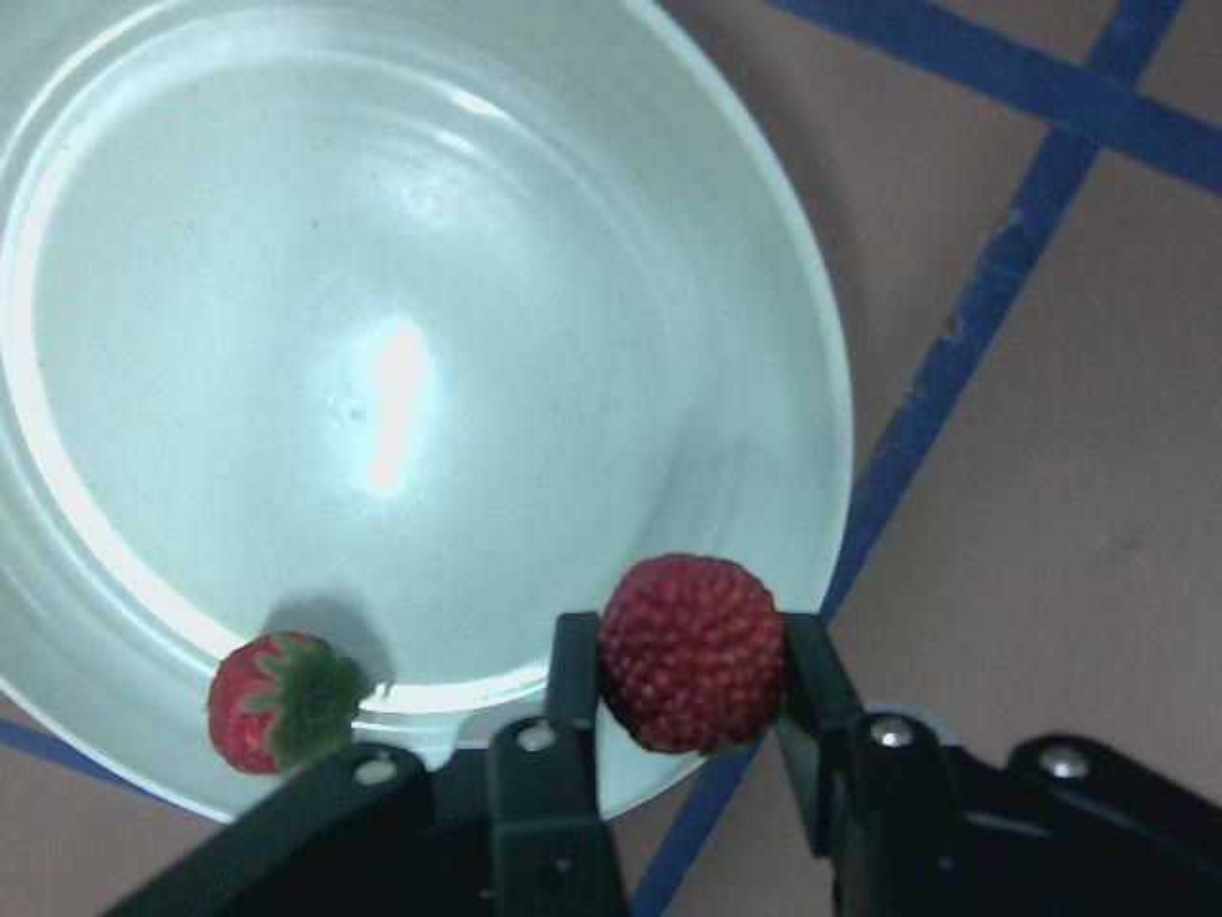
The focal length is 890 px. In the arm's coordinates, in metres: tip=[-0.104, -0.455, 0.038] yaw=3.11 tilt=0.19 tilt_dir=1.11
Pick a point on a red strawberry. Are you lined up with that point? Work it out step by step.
Red strawberry: pixel (694, 650)
Where the gripper would land: (696, 572)
Gap right in the picture ≈ 0.001 m
Gap up in the picture ≈ 0.022 m, ignoring height (the point only appears below the landing spot because of the viewpoint)
Picture right, in the arm's axes = (cos(yaw), sin(yaw)) = (cos(3.11), sin(3.11)) = (-1.000, 0.032)
Picture up, in the arm's axes = (-sin(yaw), cos(yaw)) = (-0.032, -1.000)
Move = gap right · picture right + gap up · picture up = 0.001 · (-1.000, 0.032) + 0.022 · (-0.032, -1.000) = (-0.002, -0.022) m
Goal = tip + move = (-0.104, -0.455) + (-0.002, -0.022) = (-0.106, -0.477) m
Length of the move = √((-0.002)² + (-0.022)²) = 0.022 m
Lined up (within 0.02 m)? 0.022 ≥ 0.02, so no
